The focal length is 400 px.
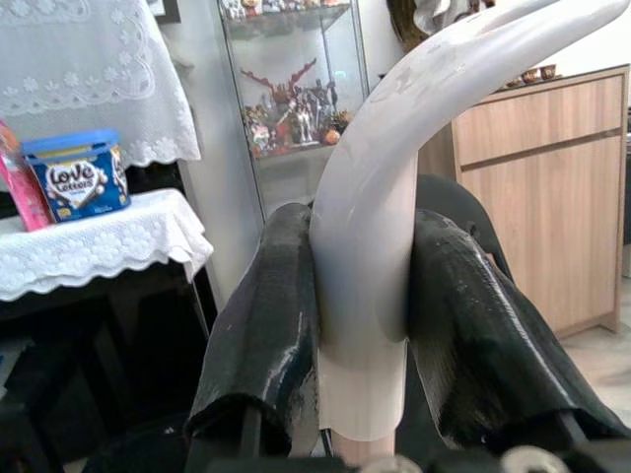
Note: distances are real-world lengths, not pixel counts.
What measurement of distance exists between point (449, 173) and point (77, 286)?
0.91m

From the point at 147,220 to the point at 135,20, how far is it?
503 millimetres

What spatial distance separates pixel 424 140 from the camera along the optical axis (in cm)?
6.5

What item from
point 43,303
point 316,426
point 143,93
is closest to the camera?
point 316,426

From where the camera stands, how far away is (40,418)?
0.80 meters

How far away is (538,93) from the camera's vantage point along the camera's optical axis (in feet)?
3.43

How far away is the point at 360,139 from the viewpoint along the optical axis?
0.07 metres

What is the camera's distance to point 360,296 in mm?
76

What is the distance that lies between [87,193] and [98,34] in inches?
15.31

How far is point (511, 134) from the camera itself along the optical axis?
1052mm

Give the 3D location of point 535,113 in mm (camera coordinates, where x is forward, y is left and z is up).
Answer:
(1057, -582, 314)

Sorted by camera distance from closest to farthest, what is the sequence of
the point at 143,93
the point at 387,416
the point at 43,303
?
the point at 387,416
the point at 43,303
the point at 143,93

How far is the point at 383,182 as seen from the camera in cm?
6.7

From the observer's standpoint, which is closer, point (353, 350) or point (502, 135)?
point (353, 350)

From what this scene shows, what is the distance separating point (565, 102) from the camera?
1.07 meters

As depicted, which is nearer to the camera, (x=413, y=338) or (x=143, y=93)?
(x=413, y=338)

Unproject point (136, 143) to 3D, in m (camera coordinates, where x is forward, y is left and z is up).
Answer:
(0.969, 0.443, 0.216)

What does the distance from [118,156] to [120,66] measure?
22.9 centimetres

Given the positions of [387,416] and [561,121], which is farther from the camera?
[561,121]

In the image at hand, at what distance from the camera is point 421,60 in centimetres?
6.5

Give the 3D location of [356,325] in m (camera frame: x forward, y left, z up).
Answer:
(0.080, -0.008, -0.019)

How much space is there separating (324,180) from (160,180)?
104.9 centimetres
